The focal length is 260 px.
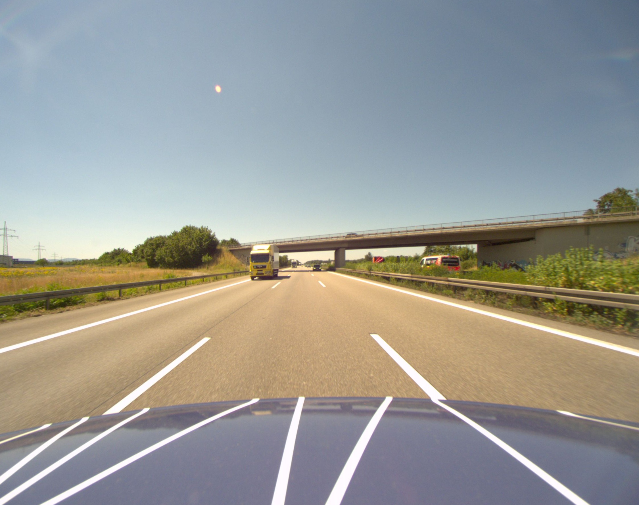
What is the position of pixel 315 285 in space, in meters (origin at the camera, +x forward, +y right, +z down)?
(19.42, -0.38, 2.52)

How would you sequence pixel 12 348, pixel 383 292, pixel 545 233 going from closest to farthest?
pixel 12 348, pixel 383 292, pixel 545 233

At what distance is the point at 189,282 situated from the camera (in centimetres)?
2474

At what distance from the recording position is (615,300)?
6.29 meters

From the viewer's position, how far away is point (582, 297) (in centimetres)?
641

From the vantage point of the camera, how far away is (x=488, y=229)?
1404 inches

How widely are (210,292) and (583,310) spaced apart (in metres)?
16.6

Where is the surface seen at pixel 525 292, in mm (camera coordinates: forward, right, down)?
(7909, 5931, 1172)

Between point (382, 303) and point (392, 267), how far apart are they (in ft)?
32.7

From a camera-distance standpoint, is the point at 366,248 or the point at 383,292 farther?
the point at 366,248

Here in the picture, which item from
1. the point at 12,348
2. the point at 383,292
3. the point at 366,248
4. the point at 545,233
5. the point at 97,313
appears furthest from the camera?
the point at 366,248

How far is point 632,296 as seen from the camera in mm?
5664

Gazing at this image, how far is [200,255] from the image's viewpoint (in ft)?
216

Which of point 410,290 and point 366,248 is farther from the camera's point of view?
point 366,248

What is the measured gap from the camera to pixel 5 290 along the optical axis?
1368 cm

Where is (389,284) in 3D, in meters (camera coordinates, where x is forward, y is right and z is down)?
(18.55, 4.85, 2.31)

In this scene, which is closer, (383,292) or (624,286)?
(624,286)

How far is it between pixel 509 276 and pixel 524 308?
251 cm

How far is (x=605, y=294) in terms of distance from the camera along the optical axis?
20.5ft

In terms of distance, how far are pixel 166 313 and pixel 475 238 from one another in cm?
4020

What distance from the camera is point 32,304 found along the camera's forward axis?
28.1 ft

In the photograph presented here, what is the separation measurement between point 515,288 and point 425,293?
4.26 m

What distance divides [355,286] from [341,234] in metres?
32.4
